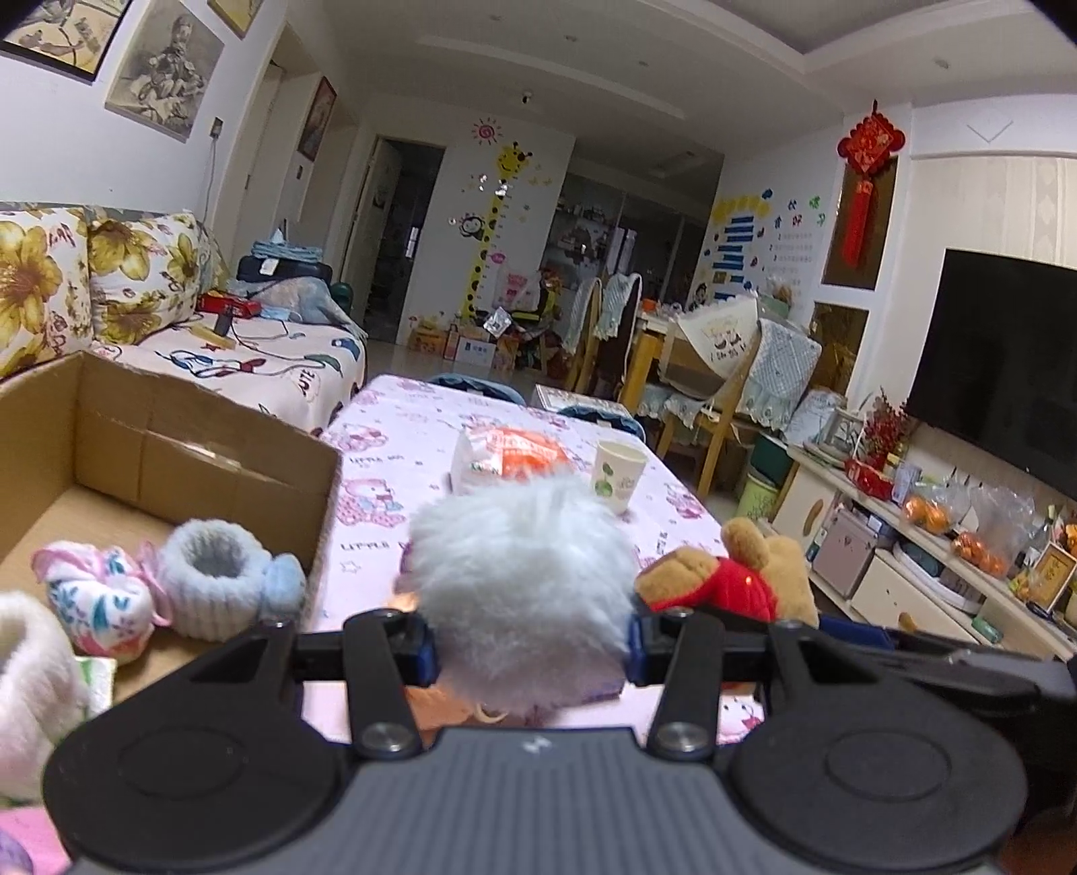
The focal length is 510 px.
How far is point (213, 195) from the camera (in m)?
1.457
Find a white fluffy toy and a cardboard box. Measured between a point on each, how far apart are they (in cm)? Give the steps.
White fluffy toy: at (522, 575), depth ≈ 10.9 cm
Cardboard box: at (114, 453), depth ≈ 22.5 cm
Gap in the image plane ≈ 25.3 cm
Depth gap = 22.5 − 10.9 = 11.6 cm
Straight-line distance = √(gap in the image plane² + depth gap²) = √(25.3² + 11.6²) = 27.8 cm
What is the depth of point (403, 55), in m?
2.244
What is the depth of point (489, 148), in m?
3.271
